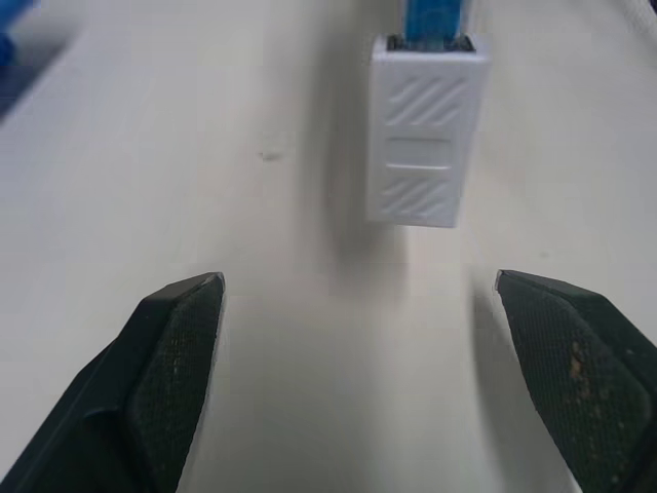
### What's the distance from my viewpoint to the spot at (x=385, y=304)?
11 centimeters

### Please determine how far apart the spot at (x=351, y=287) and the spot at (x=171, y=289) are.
5 centimeters

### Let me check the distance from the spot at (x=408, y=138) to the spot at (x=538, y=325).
5 centimeters

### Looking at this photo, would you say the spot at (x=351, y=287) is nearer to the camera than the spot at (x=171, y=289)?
no

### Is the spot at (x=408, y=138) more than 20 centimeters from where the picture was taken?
no

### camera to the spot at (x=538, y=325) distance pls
8 centimeters

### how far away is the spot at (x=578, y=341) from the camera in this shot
7 centimeters

